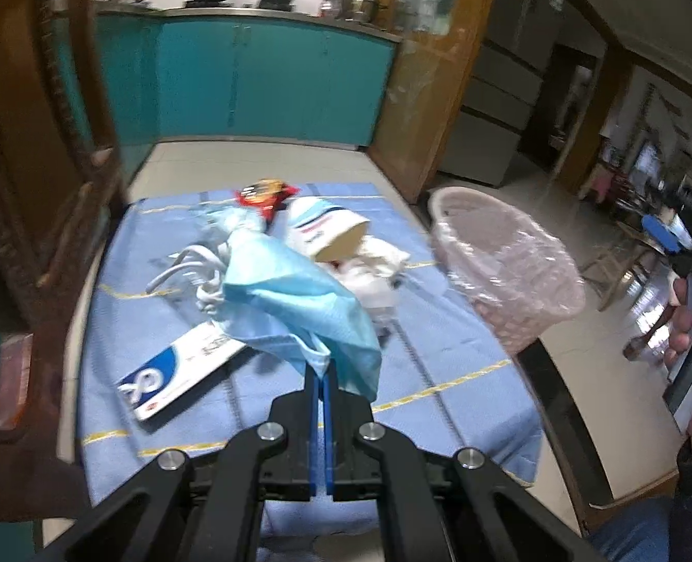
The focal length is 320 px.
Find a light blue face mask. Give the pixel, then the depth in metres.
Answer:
(295, 304), 0.111 metres

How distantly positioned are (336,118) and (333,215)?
1.621 m

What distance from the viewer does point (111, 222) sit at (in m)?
0.322

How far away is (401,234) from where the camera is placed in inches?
16.82

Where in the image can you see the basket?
[506,263]

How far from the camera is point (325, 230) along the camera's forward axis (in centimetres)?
30.5

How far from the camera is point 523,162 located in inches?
135.20

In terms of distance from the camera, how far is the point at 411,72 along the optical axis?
1374 mm

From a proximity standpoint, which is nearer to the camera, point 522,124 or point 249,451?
point 249,451

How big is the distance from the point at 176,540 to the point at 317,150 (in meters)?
1.875

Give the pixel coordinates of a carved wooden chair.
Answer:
(16, 207)

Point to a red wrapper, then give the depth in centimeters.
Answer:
(263, 193), 37.4 centimeters

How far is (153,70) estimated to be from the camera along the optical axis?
3.517 feet

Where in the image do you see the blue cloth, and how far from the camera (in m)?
[434, 366], 0.280 m

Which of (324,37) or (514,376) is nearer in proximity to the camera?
(514,376)

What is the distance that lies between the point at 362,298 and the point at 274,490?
7.53 inches

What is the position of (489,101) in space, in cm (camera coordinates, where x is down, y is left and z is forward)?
(-112.3, -92.0, 161.4)

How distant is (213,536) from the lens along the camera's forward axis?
0.040 meters

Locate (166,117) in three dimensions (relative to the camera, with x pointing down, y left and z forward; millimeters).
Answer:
(-901, 944, 1344)

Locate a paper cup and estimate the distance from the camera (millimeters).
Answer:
(330, 226), 305 millimeters

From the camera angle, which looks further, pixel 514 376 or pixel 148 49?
pixel 148 49

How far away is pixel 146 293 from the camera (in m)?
0.260

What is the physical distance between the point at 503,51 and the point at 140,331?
2164 millimetres
